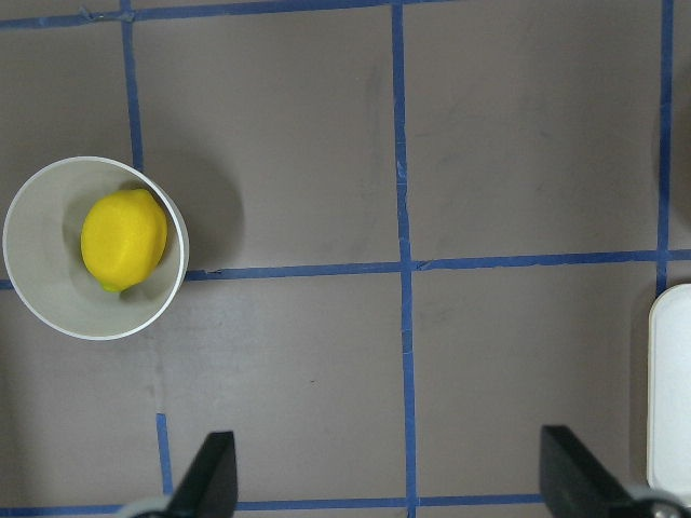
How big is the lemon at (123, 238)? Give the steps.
Real size ≈ 7.6 cm
Endpoints: (83, 259), (165, 218)
Size in the image = √((165 - 83)² + (259 - 218)²) = 92 px
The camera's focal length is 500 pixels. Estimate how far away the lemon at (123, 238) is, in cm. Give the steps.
Distance = focal length · real size / size in the image = 500 · 7.6 / 92 = 41.3 cm
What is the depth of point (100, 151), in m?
0.47
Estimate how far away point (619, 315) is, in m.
0.48
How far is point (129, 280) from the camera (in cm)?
43.9
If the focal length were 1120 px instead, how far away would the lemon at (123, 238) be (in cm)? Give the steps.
Distance = focal length · real size / size in the image = 1120 · 7.6 / 92 = 92.5 cm
